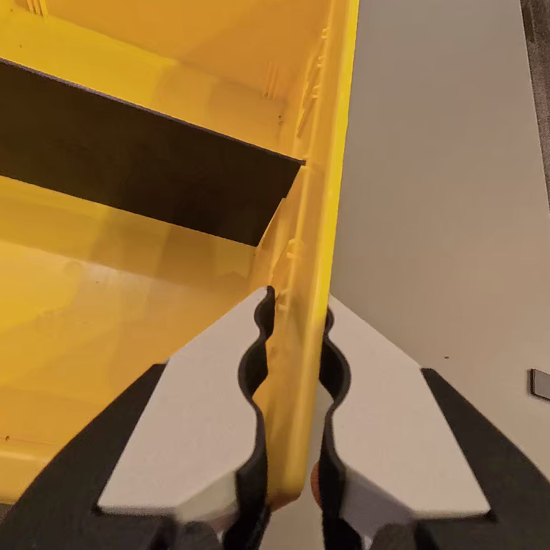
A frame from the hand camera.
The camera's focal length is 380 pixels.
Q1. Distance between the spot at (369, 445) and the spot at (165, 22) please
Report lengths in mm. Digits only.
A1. 295

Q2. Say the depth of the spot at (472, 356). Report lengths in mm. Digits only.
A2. 244

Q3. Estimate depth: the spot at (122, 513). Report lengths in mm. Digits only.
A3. 59

